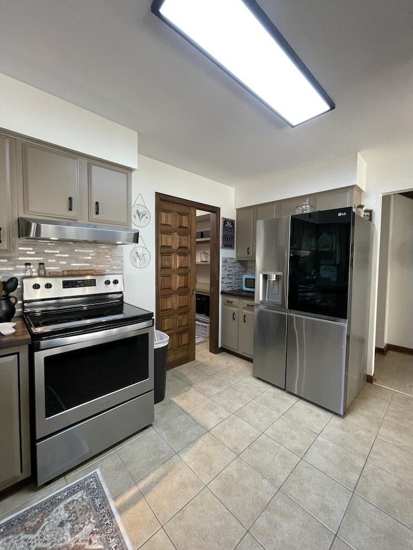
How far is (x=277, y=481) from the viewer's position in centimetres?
154

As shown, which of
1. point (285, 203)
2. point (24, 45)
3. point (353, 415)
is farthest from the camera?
point (285, 203)

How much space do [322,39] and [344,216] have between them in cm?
124

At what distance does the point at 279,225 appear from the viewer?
2557 mm

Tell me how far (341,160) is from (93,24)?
2.51 meters

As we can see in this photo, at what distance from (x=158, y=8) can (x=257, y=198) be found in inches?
104

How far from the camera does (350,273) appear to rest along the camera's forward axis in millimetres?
2070

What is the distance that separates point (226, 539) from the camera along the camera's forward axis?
1214 millimetres

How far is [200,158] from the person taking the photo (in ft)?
9.01

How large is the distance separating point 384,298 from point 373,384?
5.03 ft

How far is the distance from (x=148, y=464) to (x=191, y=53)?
101 inches

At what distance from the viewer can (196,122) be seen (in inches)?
79.4

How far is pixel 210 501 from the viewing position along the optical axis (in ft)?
4.60

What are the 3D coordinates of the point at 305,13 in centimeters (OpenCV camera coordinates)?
(46, -121, 111)

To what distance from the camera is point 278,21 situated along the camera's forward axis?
3.78 ft

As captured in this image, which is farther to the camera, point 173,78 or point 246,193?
point 246,193

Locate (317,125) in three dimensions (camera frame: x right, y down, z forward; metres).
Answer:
(0.93, -1.25, 2.01)

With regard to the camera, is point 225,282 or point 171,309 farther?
point 225,282

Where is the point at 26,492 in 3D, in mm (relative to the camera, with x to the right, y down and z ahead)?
(-1081, 1308, 1452)

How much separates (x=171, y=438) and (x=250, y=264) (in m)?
2.76

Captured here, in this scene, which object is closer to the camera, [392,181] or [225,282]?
[392,181]

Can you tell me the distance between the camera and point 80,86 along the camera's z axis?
5.31ft

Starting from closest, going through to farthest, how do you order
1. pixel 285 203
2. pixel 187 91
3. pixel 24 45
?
1. pixel 24 45
2. pixel 187 91
3. pixel 285 203
